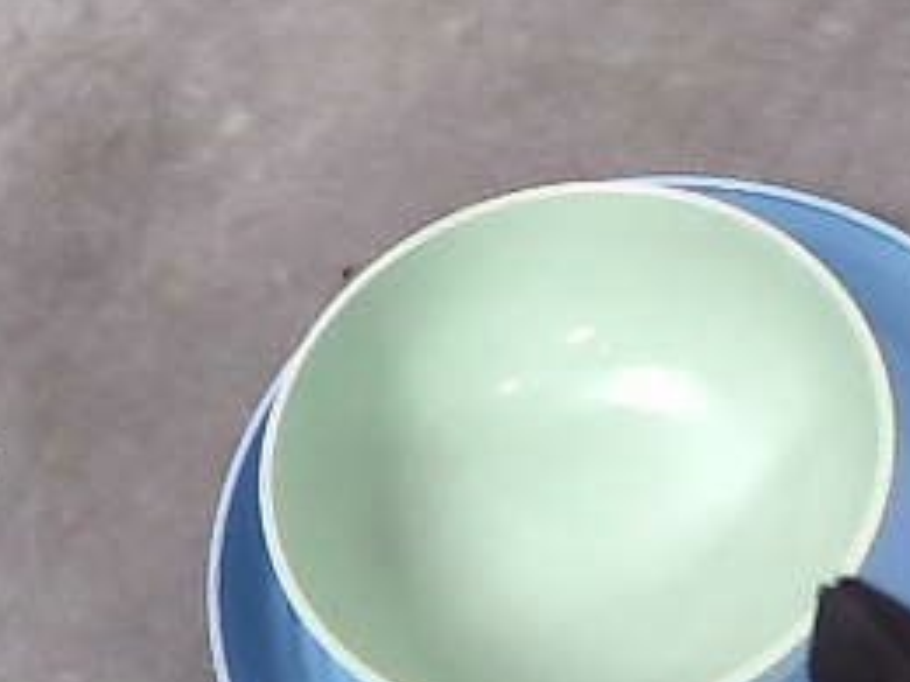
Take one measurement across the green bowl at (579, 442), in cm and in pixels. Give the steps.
True span ~ 13.5 cm
Edges: (264, 461), (890, 461)
Span in pixels = 890 - 264 = 626 px
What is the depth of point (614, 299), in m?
0.395
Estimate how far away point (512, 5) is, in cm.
50.3
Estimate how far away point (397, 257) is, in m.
0.390
